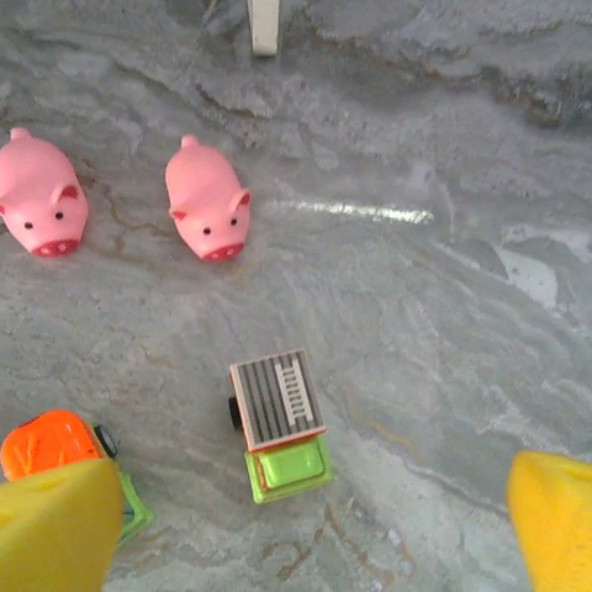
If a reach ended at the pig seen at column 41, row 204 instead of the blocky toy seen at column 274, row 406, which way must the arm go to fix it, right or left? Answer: Right.
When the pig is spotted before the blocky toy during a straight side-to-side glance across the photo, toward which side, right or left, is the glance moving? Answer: Right.
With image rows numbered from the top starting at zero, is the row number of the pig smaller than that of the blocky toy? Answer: Yes.
